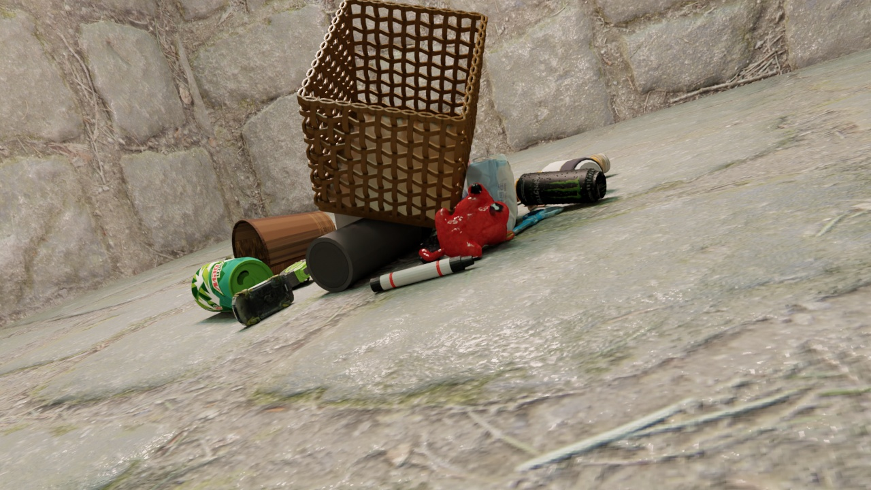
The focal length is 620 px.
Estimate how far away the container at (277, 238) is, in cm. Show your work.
Edges: (231, 241), (336, 228)
Real size across the line of sight ≈ 20.4 cm
Size in pixels = sqrt((336 - 231)^2 + (241 - 228)^2) = 106 px
Depth = focal length * real size / size in pixels = 620 * 20.4 / 106 = 119.3 cm
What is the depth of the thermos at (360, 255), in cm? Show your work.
Edges: (321, 288), (429, 228)
Real size across the line of sight ≈ 19.4 cm
Size in pixels = sqrt((429 - 321)^2 + (288 - 228)^2) = 124 px
Depth = focal length * real size / size in pixels = 620 * 19.4 / 124 = 97.0 cm
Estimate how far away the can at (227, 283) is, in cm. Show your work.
Edges: (193, 275), (272, 275)
Real size across the line of sight ≈ 12.5 cm
Size in pixels = 272 - 193 = 79 px
Depth = focal length * real size / size in pixels = 620 * 12.5 / 79 = 98.1 cm
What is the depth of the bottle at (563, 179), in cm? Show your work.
Edges: (514, 184), (610, 166)
Real size across the line of sight ≈ 18.0 cm
Size in pixels = sqrt((610 - 514)^2 + (184 - 166)^2) = 98 px
Depth = focal length * real size / size in pixels = 620 * 18.0 / 98 = 113.9 cm
